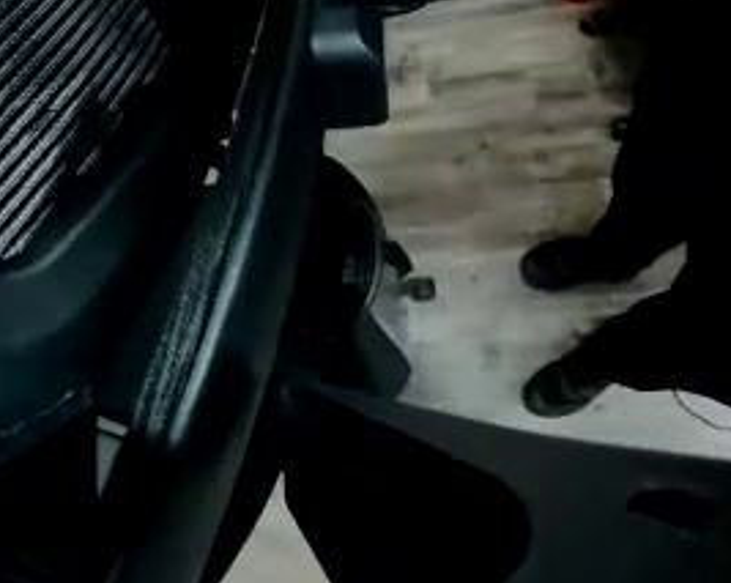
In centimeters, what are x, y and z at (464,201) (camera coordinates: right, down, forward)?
(28.4, -24.5, 121.6)

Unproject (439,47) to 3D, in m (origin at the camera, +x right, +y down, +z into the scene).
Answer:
(0.306, -0.809, 1.340)

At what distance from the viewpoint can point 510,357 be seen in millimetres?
1118

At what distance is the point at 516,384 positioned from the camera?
1100 mm

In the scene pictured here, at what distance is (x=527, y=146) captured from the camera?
1216 millimetres

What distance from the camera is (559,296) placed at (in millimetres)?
1120

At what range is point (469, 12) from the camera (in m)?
1.35

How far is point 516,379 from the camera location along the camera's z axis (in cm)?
110.3

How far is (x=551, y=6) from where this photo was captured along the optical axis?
1.29 m

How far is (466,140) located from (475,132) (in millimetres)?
37

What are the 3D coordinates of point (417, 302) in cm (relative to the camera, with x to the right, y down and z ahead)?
(13.8, 3.0, 118.1)

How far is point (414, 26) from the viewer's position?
137.7 cm

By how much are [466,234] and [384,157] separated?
0.34m

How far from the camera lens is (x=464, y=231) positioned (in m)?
1.20
